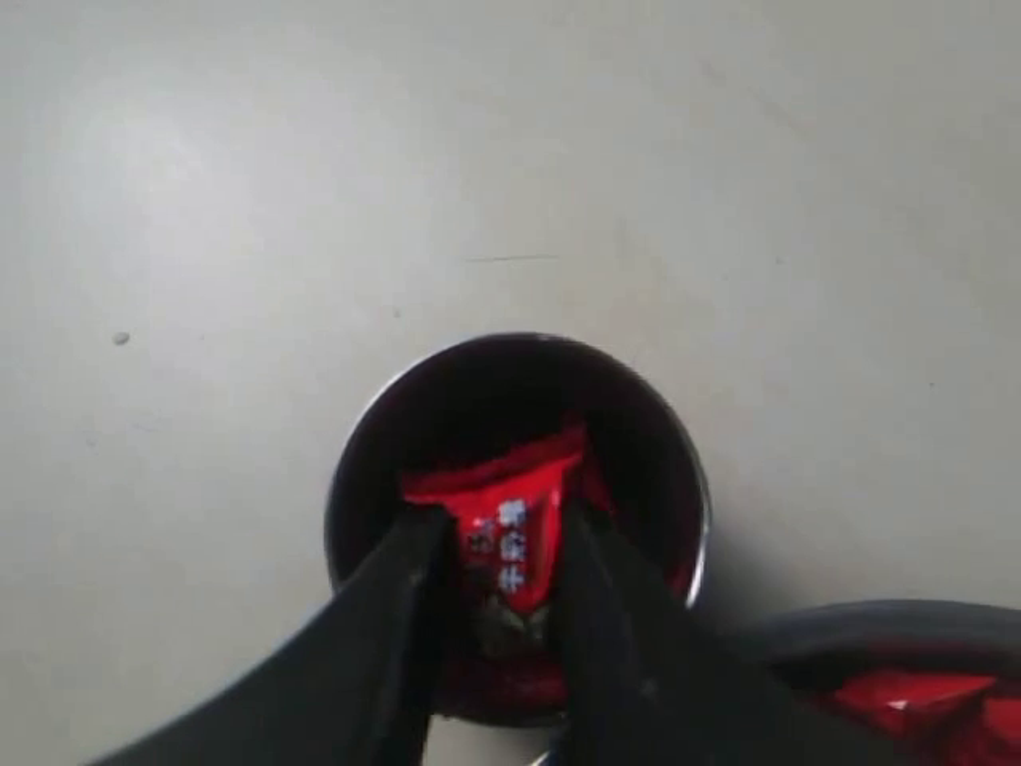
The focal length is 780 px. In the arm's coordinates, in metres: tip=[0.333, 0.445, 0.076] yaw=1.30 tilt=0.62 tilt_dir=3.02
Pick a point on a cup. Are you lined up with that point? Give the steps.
Cup: pixel (359, 463)
Going straight down, the gripper lands at: (504, 558)
Error right in the picture ≈ -0.029 m
Error up in the picture ≈ 0.017 m
Picture right, in the arm's axes = (cos(yaw), sin(yaw)) = (cos(1.30), sin(1.30)) = (0.267, 0.964)
Picture up, in the arm's axes = (-sin(yaw), cos(yaw)) = (-0.964, 0.267)
Move = error right · picture right + error up · picture up = -0.029 · (0.267, 0.964) + 0.017 · (-0.964, 0.267) = (-0.024, -0.023) m
Target = tip + move = (0.333, 0.445) + (-0.024, -0.023) = (0.309, 0.422) m
Distance to move = √((-0.024)² + (-0.023)²) = 0.033 m
Lined up (within 0.02 m)? 0.033 ≥ 0.02, so no
